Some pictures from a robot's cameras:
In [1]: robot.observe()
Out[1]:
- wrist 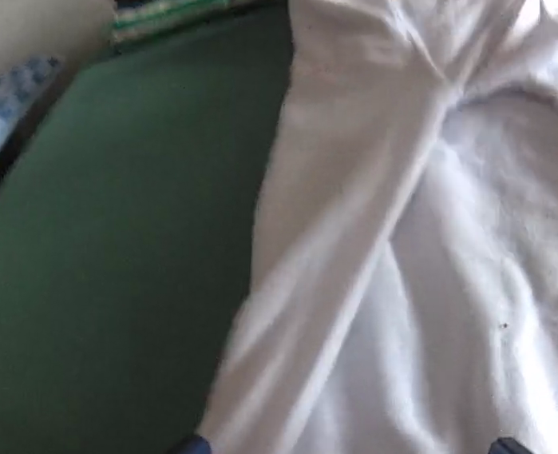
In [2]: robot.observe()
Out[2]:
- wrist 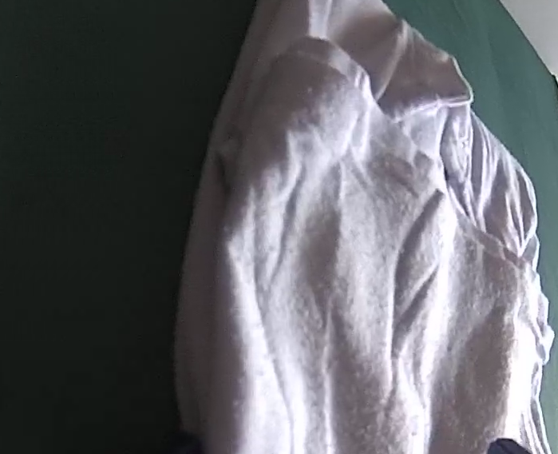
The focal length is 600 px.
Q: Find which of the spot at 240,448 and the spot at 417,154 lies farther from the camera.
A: The spot at 417,154
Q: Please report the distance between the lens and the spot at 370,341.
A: 18.2 centimeters
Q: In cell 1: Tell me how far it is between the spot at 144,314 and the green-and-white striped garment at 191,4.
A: 36.4 centimeters
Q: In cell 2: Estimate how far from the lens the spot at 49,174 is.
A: 14.9 centimeters
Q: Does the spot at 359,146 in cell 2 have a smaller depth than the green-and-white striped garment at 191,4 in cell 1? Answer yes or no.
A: Yes
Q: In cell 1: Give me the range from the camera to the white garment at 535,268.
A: 20.5 centimeters
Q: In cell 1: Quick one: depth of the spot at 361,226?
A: 23.8 centimeters
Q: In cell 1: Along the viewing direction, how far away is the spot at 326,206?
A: 25.3 centimeters
